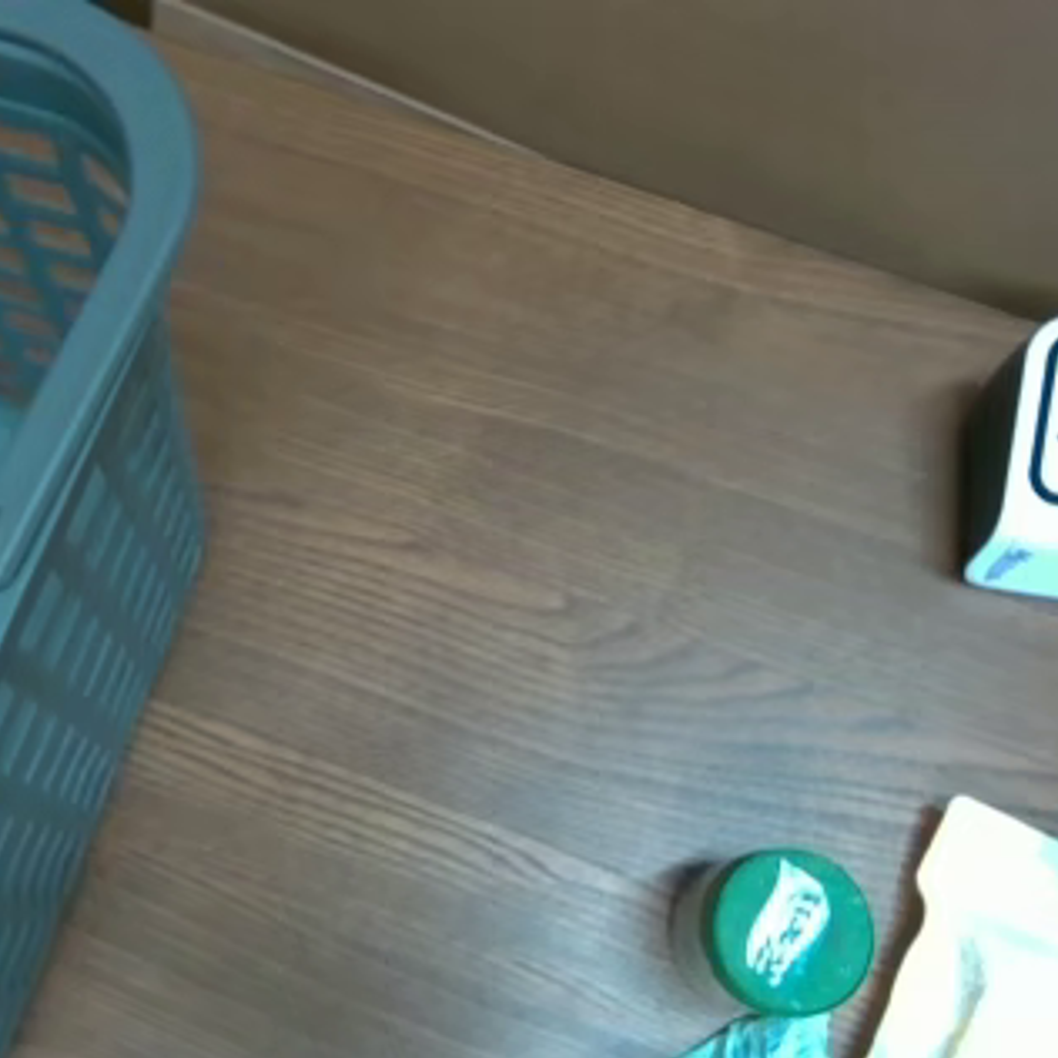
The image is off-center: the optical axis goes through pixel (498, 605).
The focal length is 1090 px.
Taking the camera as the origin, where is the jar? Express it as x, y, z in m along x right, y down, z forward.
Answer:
(0.110, 0.126, 0.434)
